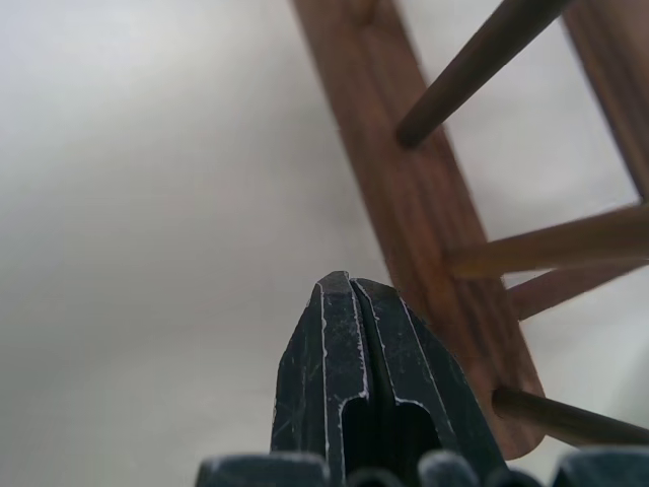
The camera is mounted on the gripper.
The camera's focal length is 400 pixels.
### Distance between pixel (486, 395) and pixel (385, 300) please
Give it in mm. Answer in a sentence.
The segment joining pixel (486, 395) and pixel (385, 300) has a length of 54mm.

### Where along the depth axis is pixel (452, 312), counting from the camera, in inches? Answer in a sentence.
In this image, the depth of pixel (452, 312) is roughly 4in.

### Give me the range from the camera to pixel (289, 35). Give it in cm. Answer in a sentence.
Pixel (289, 35) lies at roughly 15cm from the camera.

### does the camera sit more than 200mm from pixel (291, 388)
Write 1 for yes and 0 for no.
0

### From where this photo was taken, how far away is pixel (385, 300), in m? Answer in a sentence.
Measured from the camera, pixel (385, 300) is 0.08m away.

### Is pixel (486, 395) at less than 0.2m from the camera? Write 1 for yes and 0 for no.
1

